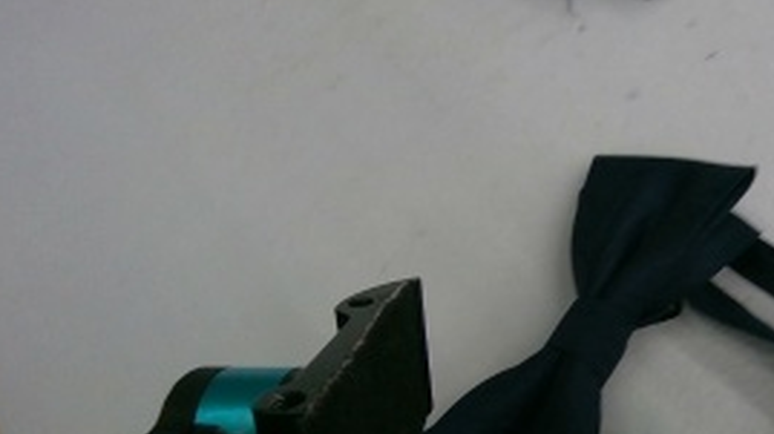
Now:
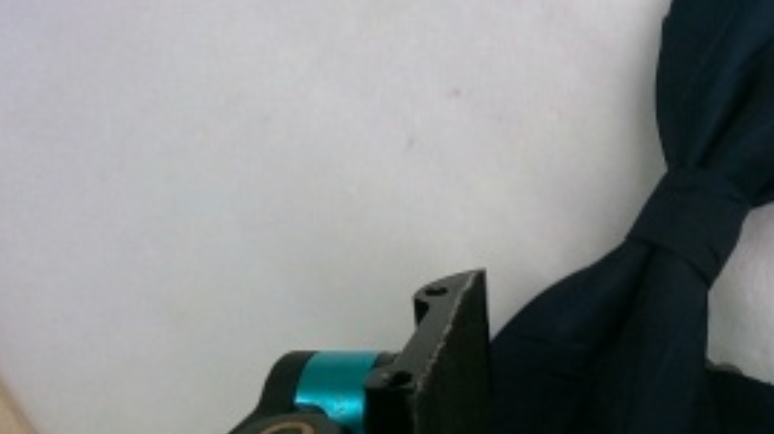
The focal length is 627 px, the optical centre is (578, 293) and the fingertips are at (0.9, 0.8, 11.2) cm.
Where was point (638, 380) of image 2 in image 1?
out of view
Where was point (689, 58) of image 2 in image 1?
[595, 221]
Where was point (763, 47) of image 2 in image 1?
[646, 218]
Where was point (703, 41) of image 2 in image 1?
[606, 210]
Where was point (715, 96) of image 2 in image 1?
[611, 249]
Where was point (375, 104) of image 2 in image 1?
[358, 237]
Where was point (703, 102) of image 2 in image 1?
[603, 253]
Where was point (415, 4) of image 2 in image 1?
[395, 167]
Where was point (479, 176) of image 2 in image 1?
[435, 296]
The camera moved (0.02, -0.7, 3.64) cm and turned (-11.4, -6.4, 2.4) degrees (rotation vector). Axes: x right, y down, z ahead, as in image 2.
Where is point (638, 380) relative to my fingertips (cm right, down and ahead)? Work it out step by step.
Match in image 1: out of view, so can't triangulate
Estimated depth: about 9.3 cm
Right of the camera = (x - centre x) * depth / focal length = (638 - 578) * 9.3 / 627 = 0.9 cm
Down from the camera = (y - centre y) * depth / focal length = (380 - 293) * 9.3 / 627 = 1.3 cm
From the fingertips = (right, down, depth) - fingertips = (0.9, 1.3, 9.3) - (0.9, 0.8, 11.2) = (0.0, 0.5, -1.9) cm
Between the fingers? yes
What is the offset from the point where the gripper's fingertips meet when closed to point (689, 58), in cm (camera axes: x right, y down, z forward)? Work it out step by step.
Match in image 1: (595, 221)
Lens distortion: small
Corrected for the turn = (595, 221) rotated by (11.4, 6.4, -2.4) degrees = (662, 86)
Parallax in y = 86 - 58 = 28 px
Pixels from centre = 86 - 293 = -207 px
Depth = (focal length * move down - pixels from centre * move ahead) / parallax = (627 * (-0.7) - (-207) * 3.64) / 28 = (-438.9 - (-753.48)) / 28 = 314.58 / 28 = 11.2 cm
Right of the camera = (x - centre x) * depth / focal length = (689 - 578) * 11.2 / 627 = 2.0 cm
Down from the camera = (y - centre y) * depth / focal length = (58 - 293) * 11.2 / 627 = -4.2 cm
From the fingertips = (right, down, depth) - fingertips = (2.0, -4.2, 11.2) - (0.9, 0.8, 11.2) = (1.1, -5.0, 0.0) cm
Between the fingers? no
